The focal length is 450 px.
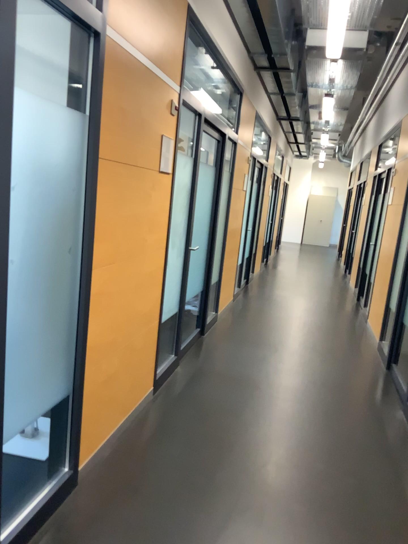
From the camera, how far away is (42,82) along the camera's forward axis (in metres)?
1.57

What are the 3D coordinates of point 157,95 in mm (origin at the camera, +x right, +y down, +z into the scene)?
(-269, -988, 2539)

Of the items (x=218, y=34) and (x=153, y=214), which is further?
(x=218, y=34)

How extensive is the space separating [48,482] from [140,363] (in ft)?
3.01

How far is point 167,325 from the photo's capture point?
134 inches

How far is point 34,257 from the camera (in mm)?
1612

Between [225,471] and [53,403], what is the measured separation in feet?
3.42

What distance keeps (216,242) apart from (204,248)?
17.5 inches

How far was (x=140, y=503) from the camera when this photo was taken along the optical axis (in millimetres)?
2115

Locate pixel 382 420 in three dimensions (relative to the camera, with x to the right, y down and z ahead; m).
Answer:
(1.28, 1.08, 3.23)

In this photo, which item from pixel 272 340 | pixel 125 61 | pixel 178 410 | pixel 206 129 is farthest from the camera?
pixel 272 340

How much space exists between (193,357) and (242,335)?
87 cm

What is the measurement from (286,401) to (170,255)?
140 centimetres

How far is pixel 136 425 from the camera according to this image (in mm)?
2809

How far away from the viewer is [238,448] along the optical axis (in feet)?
8.73

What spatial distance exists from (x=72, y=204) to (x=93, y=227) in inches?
6.5

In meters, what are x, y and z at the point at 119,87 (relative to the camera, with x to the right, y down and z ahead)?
(-0.40, -0.85, 2.07)

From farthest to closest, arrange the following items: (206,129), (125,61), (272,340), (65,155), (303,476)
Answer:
(272,340), (206,129), (303,476), (125,61), (65,155)

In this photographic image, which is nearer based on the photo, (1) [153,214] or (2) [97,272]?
(2) [97,272]

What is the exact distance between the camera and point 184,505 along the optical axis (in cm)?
213

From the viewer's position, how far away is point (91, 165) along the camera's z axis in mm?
1938

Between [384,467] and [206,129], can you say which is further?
[206,129]

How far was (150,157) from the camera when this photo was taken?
2.57 m
